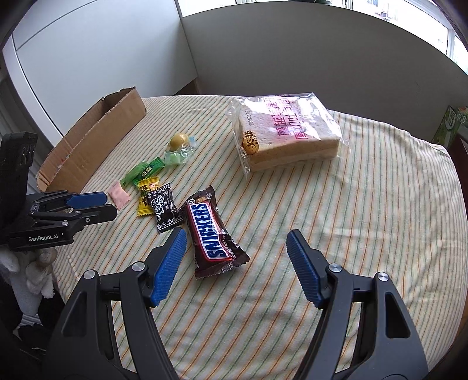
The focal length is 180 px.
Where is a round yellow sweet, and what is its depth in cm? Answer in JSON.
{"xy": [179, 139], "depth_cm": 21.4}
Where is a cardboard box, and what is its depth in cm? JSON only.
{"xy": [93, 147], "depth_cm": 22.3}
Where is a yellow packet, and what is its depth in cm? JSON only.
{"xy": [146, 185], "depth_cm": 19.2}
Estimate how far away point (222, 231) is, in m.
0.14
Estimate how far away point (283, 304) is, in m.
0.11
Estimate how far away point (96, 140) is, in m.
0.23
